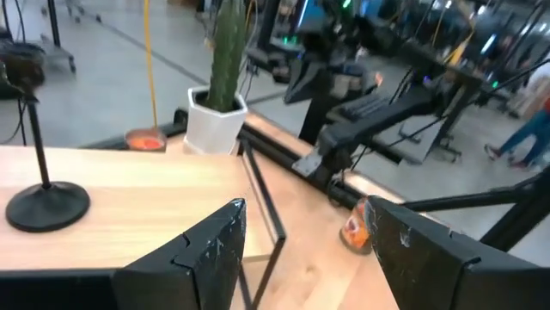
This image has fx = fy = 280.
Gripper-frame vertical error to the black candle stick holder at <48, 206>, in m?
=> down: 0.089 m
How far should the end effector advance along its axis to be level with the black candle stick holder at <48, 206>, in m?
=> 0.153 m
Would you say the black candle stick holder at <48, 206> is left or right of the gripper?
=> left
